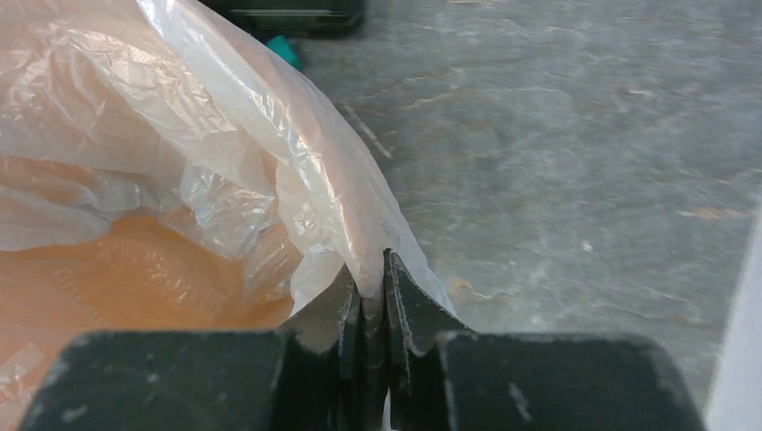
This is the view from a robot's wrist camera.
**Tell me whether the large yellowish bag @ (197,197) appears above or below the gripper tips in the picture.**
above

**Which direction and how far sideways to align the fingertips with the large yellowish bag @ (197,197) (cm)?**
left: 11.3 centimeters

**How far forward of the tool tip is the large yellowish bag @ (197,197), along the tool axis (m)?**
about 0.081 meters

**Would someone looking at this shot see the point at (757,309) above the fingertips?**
no

